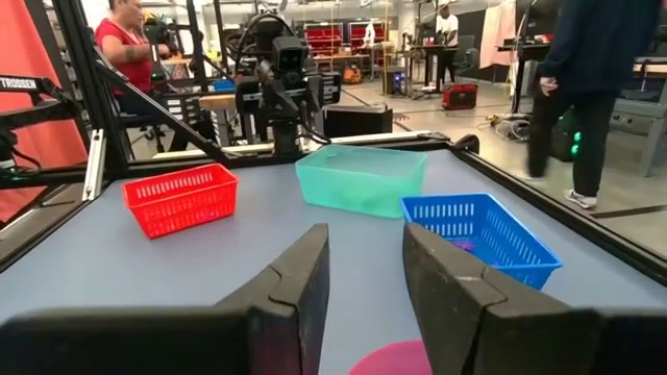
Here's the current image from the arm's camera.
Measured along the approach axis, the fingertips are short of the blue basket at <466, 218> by 285 millimeters.
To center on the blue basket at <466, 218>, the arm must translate right.
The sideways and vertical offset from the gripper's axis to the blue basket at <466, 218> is 152 millimeters to the right and 128 millimeters down.
